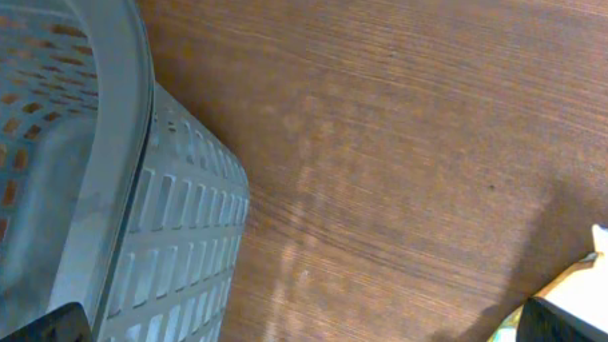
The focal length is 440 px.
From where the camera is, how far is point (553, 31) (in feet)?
1.266

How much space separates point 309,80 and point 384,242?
0.558ft

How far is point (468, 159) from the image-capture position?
38.6 centimetres

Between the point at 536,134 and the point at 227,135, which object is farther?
the point at 227,135

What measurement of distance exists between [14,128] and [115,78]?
330mm

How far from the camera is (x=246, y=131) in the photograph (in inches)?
16.95

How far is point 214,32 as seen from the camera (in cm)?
45.3

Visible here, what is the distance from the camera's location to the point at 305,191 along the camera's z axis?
0.411 m

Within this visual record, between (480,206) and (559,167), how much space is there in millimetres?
74

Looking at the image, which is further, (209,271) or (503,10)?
(503,10)

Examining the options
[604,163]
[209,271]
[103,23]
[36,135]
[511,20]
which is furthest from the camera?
[36,135]

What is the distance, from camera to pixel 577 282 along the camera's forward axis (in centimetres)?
33.1

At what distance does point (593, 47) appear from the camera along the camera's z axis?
377mm

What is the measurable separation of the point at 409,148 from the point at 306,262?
5.55 inches

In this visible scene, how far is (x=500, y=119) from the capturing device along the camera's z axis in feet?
1.262

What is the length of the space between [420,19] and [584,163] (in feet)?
0.639

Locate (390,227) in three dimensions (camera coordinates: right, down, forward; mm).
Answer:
(78, 51, 391)

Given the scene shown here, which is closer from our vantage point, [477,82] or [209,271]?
[209,271]

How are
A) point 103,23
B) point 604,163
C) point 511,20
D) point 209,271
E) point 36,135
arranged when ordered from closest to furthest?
1. point 103,23
2. point 209,271
3. point 604,163
4. point 511,20
5. point 36,135

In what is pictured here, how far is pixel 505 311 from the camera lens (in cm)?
36.3

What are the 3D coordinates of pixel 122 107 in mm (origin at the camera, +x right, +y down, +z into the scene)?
(-64, -22, 154)

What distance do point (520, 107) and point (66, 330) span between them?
39.1 cm

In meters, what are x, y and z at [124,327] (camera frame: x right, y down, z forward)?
(-0.082, 0.072, 0.198)
